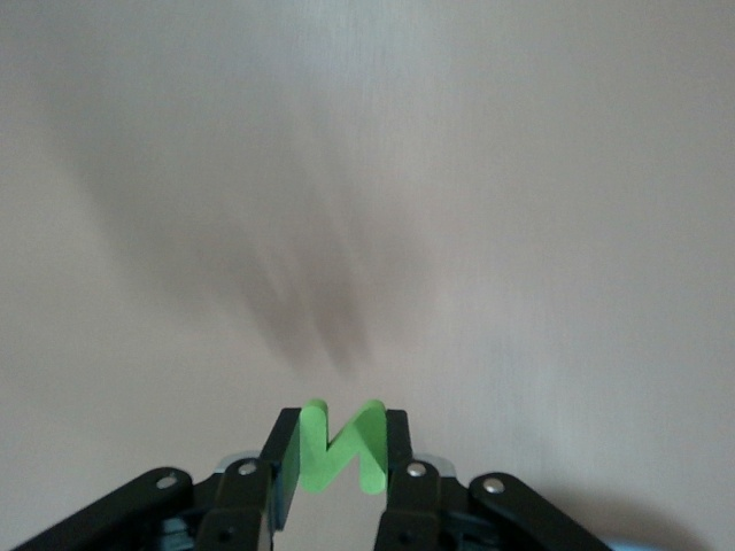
what is distance of pixel (129, 235) to the camera ~197 mm
Please report the distance between the lens and the green letter at pixel (341, 448). ~148 mm
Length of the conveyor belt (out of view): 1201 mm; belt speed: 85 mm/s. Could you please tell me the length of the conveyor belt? The conveyor belt is 1201 mm long.
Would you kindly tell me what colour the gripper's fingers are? The gripper's fingers are black.
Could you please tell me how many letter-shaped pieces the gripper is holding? The gripper is holding one letter-shaped piece.
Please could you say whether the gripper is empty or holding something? Holding something.
